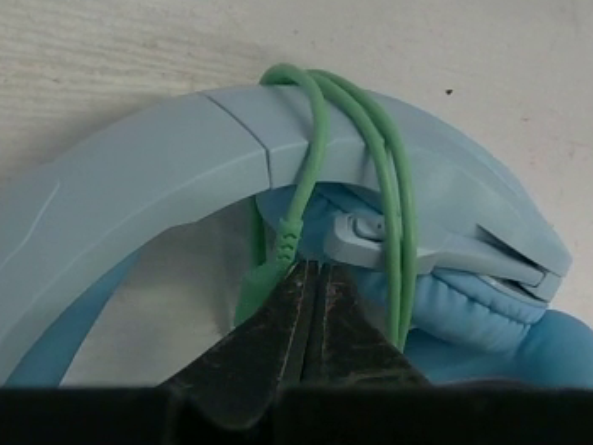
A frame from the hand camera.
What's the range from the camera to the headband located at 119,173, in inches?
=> Roughly 5.5 inches.
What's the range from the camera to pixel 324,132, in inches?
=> I'd estimate 5.8 inches.
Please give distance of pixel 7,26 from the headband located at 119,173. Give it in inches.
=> approx 3.2 inches
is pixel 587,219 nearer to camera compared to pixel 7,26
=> Nope.
